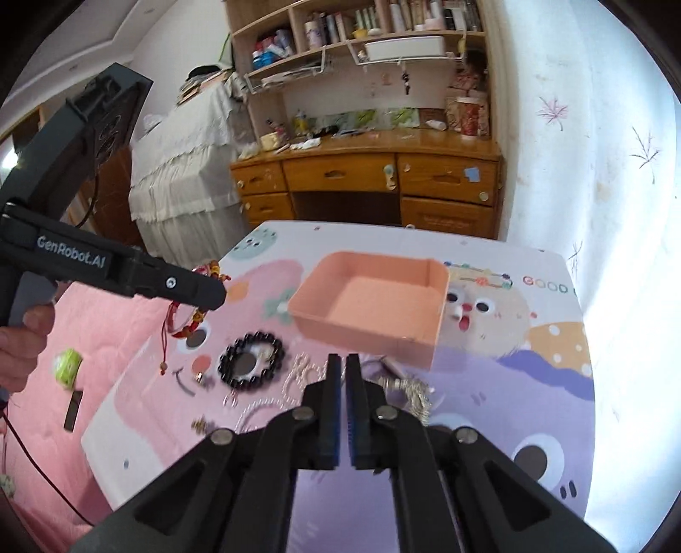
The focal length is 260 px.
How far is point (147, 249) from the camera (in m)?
2.02
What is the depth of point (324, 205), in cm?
124.6
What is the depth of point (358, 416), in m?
0.08
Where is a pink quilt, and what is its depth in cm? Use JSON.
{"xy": [119, 333], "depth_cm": 61.0}
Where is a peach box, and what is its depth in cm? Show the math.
Location: (358, 302)
Edges: (302, 283), (441, 317)
Size in pixels = sqrt((441 - 302)^2 + (317 - 283)^2) = 143 px
Physical size: about 18.2 cm
Distance from the camera = focal length * physical size / size in pixels = 260 * 18.2 / 143 = 33.1 cm
